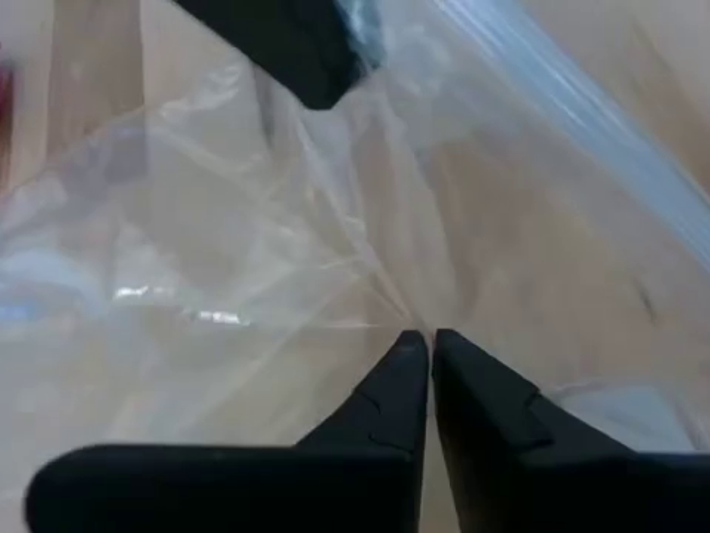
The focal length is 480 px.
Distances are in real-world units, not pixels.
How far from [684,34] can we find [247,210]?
13.5 centimetres

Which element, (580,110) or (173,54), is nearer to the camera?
(580,110)

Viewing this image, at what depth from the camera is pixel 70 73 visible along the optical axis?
0.201 metres

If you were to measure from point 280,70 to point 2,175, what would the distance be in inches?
6.66

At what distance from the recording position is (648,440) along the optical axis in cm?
9.9

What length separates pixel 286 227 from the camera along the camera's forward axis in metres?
0.144

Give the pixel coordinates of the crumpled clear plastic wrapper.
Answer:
(249, 253)

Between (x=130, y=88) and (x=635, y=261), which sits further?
(x=130, y=88)

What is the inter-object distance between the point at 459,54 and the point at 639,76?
0.052 m

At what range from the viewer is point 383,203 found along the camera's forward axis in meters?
0.138

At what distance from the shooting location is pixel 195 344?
0.139 meters

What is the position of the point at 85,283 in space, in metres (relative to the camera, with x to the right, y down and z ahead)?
(-0.088, 0.006, 0.158)

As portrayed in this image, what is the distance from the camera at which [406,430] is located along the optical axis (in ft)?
0.203

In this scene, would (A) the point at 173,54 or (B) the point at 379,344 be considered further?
(A) the point at 173,54

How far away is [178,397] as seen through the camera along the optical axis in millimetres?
134

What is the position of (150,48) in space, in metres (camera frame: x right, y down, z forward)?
(-0.082, -0.087, 0.193)

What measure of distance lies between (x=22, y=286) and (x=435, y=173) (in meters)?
0.144

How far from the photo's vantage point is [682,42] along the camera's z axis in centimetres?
12.9
